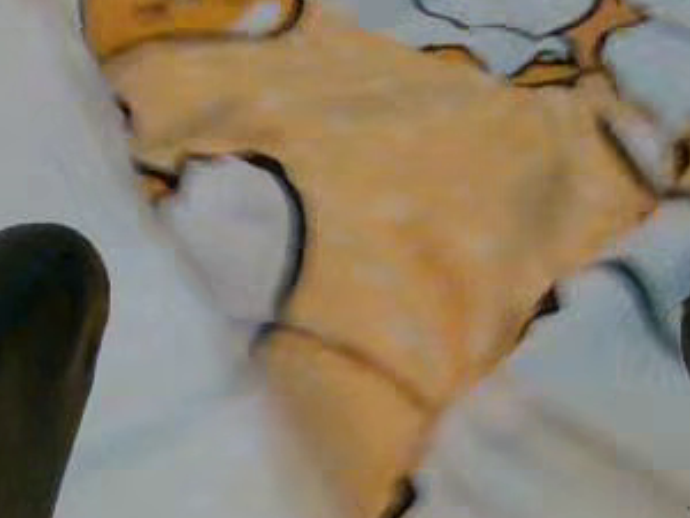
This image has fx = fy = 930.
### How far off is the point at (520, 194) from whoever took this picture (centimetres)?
It's about 32.2 centimetres away.

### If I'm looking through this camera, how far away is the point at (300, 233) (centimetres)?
Around 31.0 centimetres.

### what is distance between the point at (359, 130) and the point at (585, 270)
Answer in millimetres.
About 134 millimetres, straight-line.

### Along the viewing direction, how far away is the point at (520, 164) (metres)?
Somewhere near 0.341 metres.

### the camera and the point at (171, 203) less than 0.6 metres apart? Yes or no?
Yes.

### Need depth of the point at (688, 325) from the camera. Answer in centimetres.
The camera is 10.5 centimetres from the point at (688, 325).

